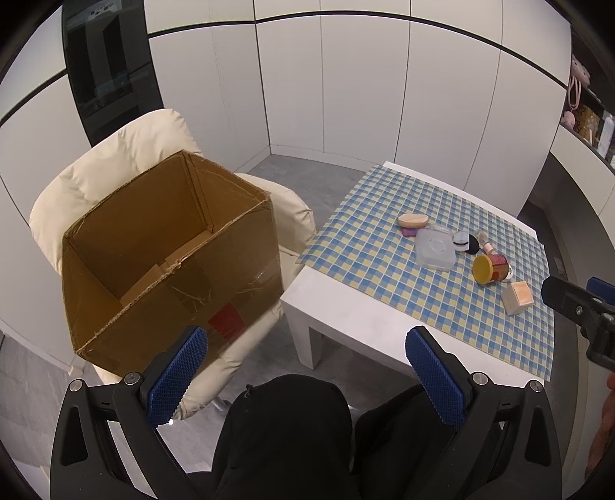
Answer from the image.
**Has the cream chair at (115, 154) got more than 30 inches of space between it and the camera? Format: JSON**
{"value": false}

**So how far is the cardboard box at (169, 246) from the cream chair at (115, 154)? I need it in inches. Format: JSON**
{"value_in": 11.8}

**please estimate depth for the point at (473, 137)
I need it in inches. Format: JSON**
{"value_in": 35.5}

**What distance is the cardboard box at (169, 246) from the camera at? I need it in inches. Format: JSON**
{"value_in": 18.9}

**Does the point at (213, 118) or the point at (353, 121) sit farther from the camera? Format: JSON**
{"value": "point at (353, 121)"}

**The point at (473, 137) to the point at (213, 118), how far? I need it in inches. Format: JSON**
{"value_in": 55.6}

